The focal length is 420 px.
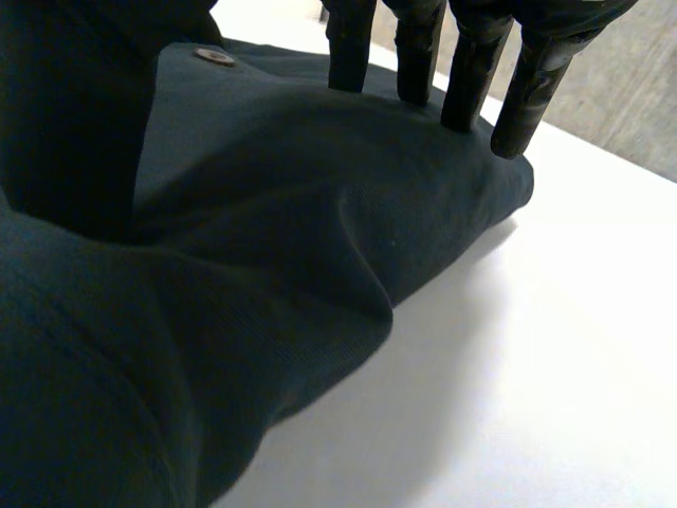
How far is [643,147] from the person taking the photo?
1.604 feet

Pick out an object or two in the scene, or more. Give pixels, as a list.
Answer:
- shorts (286,211)
- small metal rivet (215,55)
